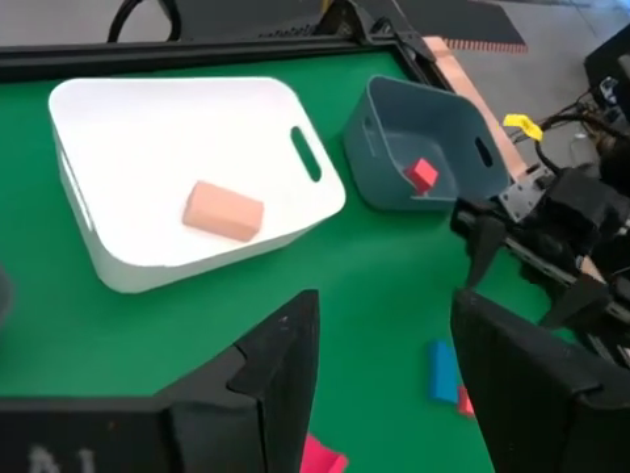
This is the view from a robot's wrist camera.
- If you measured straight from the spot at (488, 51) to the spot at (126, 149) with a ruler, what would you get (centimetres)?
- Roughly 293.3 centimetres.
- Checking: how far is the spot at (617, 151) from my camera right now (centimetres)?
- About 35.2 centimetres.
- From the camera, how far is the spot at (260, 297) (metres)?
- Estimated at 0.371 metres.
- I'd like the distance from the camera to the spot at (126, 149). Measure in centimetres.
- Around 35.1 centimetres.
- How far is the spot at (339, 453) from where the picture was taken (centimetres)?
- It's about 32.8 centimetres away.
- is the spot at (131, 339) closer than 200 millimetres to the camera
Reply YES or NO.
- NO
